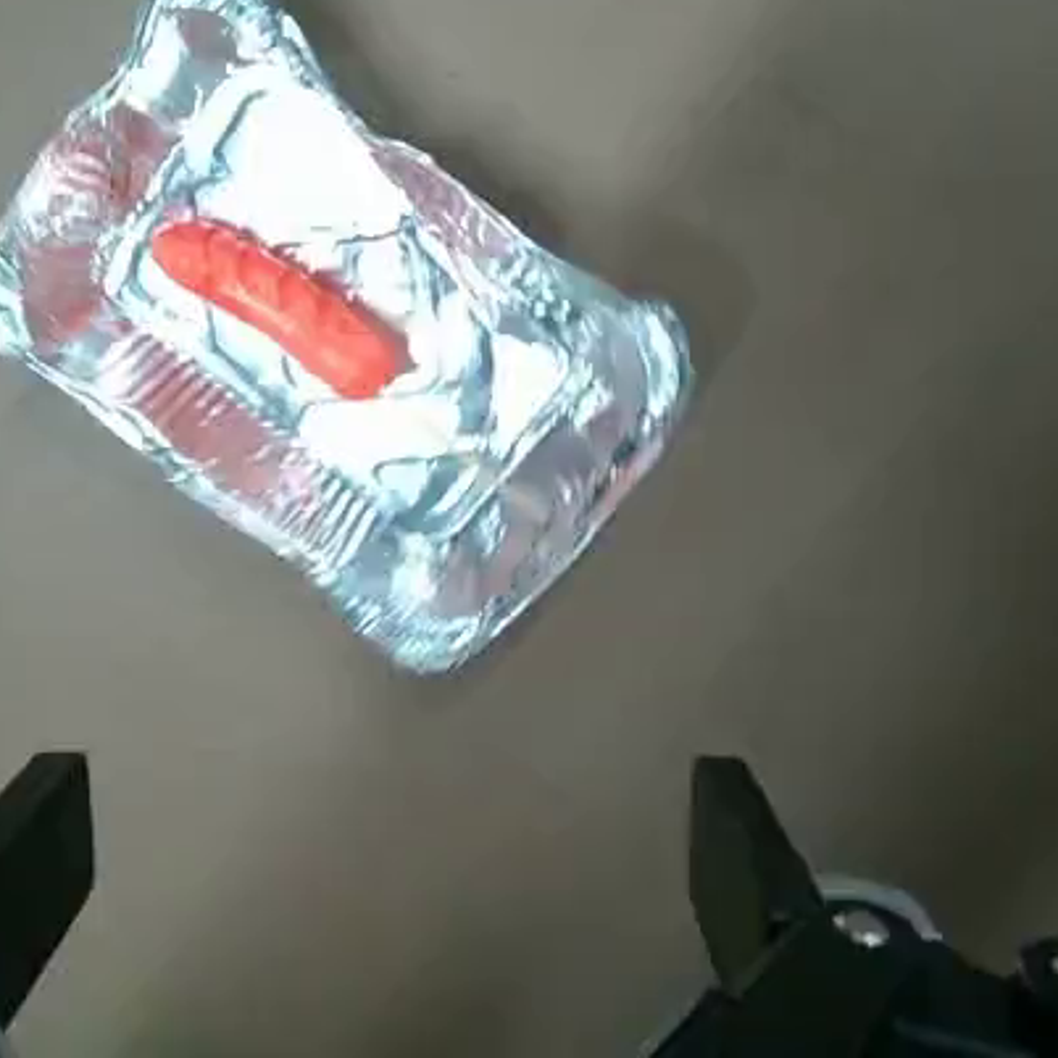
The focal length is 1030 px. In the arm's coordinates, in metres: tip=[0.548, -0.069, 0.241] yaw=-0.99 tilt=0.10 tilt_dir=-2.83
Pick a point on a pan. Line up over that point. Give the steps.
Pan: pixel (475, 493)
Going straight down, the gripper lands at: (456, 437)
Offset right in the image ~ 0.007 m
Offset up in the image ~ -0.021 m
Image right, in the arm's axes = (cos(yaw), sin(yaw)) = (cos(-0.99), sin(-0.99)) = (0.549, -0.836)
Image up, in the arm's axes = (-sin(yaw), cos(yaw)) = (0.836, 0.549)
Move = offset right * image right + offset up * image up = 0.007 * (0.549, -0.836) + (-0.021) * (0.836, 0.549) = (-0.014, -0.017) m
Target = tip + move = (0.548, -0.069) + (-0.014, -0.017) = (0.534, -0.086) m
Length of the move = sqrt((-0.014)**2 + (-0.017)**2) = 0.022 m
Lined up before the move (within 0.02 m)? 0.022 >= 0.02, so no
